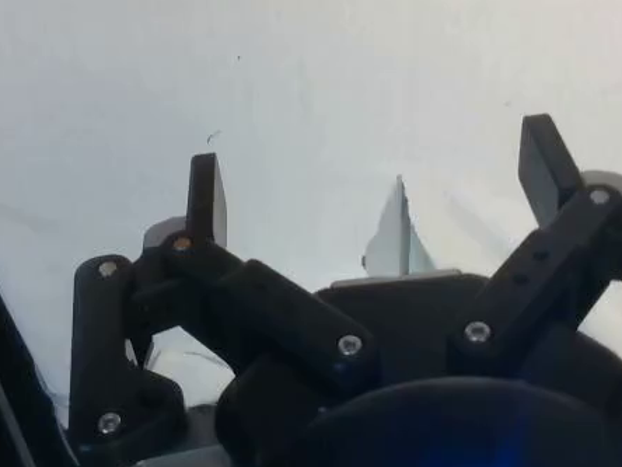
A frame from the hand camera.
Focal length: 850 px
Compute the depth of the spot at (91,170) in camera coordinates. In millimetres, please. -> About 687 mm from the camera.
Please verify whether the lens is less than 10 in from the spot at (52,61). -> No
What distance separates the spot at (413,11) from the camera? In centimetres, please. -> Looks like 59.6 cm.
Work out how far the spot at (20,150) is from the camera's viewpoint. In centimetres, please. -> Close to 67.1 cm.
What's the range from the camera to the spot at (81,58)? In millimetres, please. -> I'd say 613 mm.
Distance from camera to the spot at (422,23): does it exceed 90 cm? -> No
